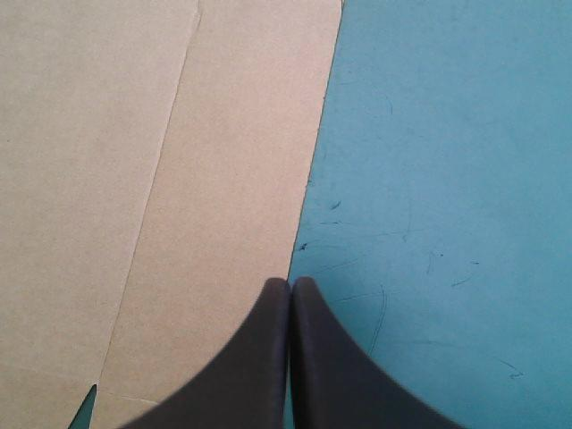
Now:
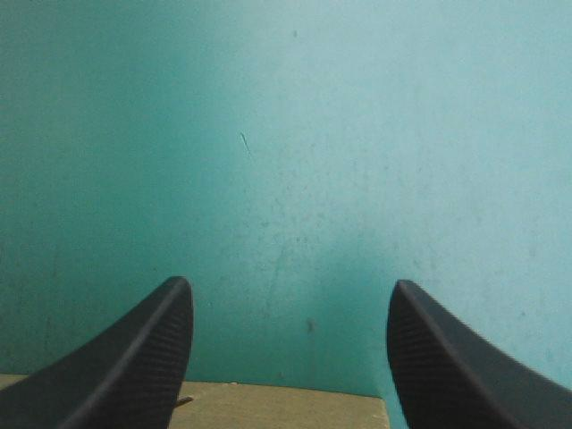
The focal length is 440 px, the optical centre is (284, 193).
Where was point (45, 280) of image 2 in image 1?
out of view
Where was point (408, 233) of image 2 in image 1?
out of view
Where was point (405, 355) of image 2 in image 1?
on the gripper
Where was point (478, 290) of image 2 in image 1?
out of view
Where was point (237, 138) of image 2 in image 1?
out of view
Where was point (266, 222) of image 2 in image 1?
out of view
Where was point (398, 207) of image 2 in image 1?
out of view
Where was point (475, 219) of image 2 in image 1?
out of view
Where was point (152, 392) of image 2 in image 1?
on the gripper
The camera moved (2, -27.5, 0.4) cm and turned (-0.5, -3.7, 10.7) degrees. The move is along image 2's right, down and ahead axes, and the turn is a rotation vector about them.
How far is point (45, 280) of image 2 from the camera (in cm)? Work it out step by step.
Same point in image 1: out of view, so can't triangulate
Depth ~ 33.5 cm
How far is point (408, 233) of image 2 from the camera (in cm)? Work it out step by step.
Same point in image 1: out of view, so can't triangulate
Depth ~ 29.6 cm
